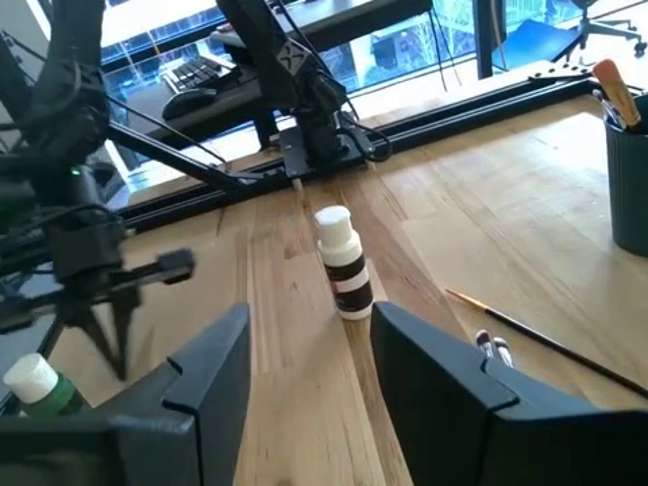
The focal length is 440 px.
Tell me the along-axis distance from the gripper's tips to the thin brush shaft @ (533, 335). Answer in a sentence.
The axial distance from the jaws to the thin brush shaft @ (533, 335) is 17.1 cm.
To center the gripper on the thin brush shaft @ (533, 335), go left or right? Answer in a sentence.
With respect to the fingers, the thin brush shaft @ (533, 335) is located on the right.
How far should you strafe to line up with the white cap @ (30, 377)? Answer in a sentence.
Measured sideways from the fingers, the position of the white cap @ (30, 377) is 17.6 cm left.
How much reach is still needed along the approach axis to get level with the white cap @ (30, 377)? Answer in a sentence.
The axial distance from the jaws to the white cap @ (30, 377) is 14.3 cm.
